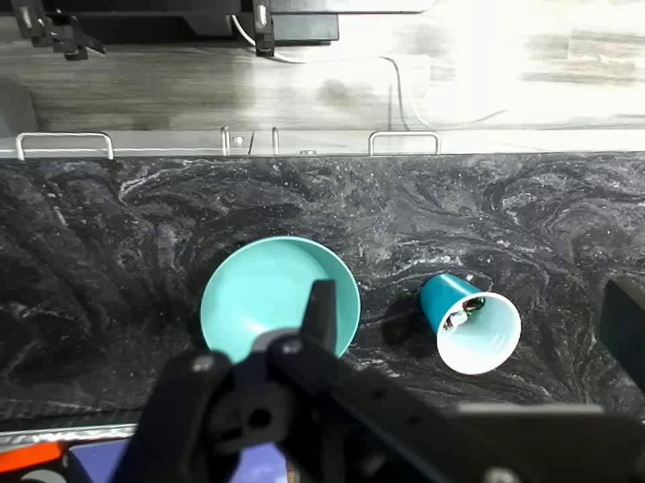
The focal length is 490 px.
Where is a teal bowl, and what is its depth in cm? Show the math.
Position in the image: (259, 286)
Edges: (201, 303), (358, 293)
Size in the image = √((358 - 201)² + (303 - 293)²) = 157 px
True size ≈ 16.9 cm
Depth = focal length × true size / size in the image = 490 × 16.9 / 157 = 52.7 cm
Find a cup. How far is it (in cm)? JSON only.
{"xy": [474, 317], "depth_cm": 61.3}
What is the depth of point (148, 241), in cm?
54.6
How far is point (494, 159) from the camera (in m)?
0.607
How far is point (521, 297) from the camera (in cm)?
68.0
